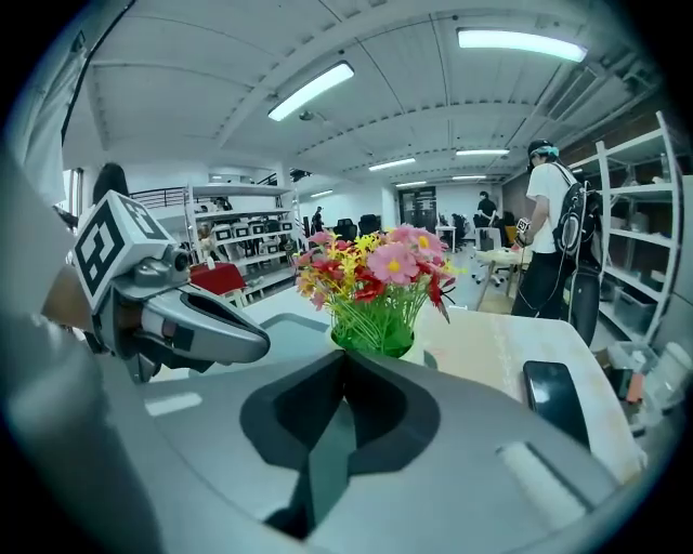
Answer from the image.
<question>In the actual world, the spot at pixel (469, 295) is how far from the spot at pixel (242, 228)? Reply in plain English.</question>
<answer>From the spot at pixel (469, 295) to the spot at pixel (242, 228) it is 3.57 m.</answer>
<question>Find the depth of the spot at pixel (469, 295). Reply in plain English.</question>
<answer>The spot at pixel (469, 295) sits 1.88 m from the camera.</answer>
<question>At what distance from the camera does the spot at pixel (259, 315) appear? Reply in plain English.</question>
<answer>The distance between the lens and the spot at pixel (259, 315) is 0.40 m.</answer>
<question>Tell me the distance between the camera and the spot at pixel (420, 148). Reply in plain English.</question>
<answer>The spot at pixel (420, 148) appears at a camera distance of 3.47 m.</answer>
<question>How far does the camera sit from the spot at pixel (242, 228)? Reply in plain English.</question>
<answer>The camera's distance to the spot at pixel (242, 228) comes out to 2.43 m.</answer>
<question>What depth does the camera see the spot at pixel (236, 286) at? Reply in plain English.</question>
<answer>The spot at pixel (236, 286) lies at roughly 1.54 m from the camera.</answer>
